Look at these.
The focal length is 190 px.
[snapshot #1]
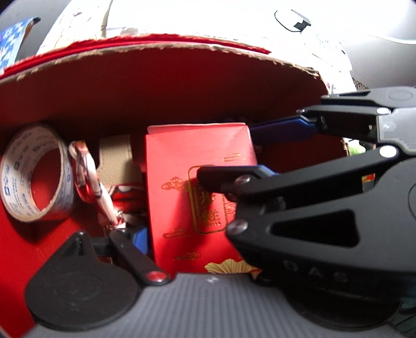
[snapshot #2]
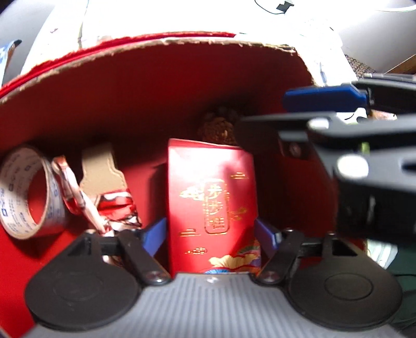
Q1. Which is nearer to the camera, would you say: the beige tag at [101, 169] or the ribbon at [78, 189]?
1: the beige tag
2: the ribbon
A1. 2: the ribbon

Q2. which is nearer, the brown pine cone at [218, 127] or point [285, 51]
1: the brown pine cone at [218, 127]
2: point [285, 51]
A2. 2: point [285, 51]

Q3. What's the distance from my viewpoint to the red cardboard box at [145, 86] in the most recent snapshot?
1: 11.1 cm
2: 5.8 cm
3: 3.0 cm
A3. 1: 11.1 cm

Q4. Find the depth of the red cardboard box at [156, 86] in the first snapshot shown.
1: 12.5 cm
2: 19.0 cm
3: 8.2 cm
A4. 1: 12.5 cm

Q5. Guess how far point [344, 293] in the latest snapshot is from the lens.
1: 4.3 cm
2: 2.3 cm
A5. 1: 4.3 cm

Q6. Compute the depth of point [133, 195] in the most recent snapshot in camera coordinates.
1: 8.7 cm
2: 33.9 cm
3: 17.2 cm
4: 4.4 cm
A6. 3: 17.2 cm

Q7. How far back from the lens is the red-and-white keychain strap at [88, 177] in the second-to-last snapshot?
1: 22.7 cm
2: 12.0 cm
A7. 2: 12.0 cm

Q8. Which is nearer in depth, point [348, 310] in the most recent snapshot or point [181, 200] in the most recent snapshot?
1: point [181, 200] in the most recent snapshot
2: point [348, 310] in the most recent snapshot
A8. 2: point [348, 310] in the most recent snapshot

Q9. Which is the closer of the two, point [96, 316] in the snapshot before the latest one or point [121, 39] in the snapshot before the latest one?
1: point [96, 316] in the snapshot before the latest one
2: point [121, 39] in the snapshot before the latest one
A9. 1: point [96, 316] in the snapshot before the latest one

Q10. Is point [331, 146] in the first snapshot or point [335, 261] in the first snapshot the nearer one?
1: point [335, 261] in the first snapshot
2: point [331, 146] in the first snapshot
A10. 1: point [335, 261] in the first snapshot

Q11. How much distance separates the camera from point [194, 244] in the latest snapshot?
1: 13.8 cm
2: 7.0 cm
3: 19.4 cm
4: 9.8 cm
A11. 1: 13.8 cm

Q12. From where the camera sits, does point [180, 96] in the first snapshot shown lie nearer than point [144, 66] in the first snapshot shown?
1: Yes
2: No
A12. 2: No

